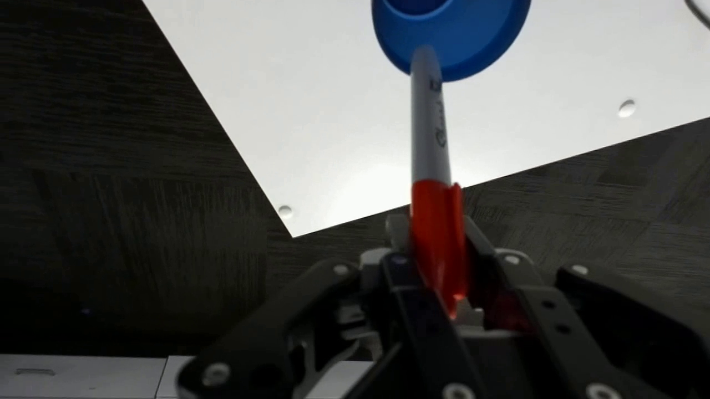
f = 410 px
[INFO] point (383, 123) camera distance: 12.8 inches
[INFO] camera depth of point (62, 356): 56.7 inches
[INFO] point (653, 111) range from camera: 13.1 inches
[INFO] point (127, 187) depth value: 43.0 inches
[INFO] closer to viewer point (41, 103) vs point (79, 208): point (41, 103)
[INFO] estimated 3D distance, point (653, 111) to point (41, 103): 44.7 inches
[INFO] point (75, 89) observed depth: 35.8 inches
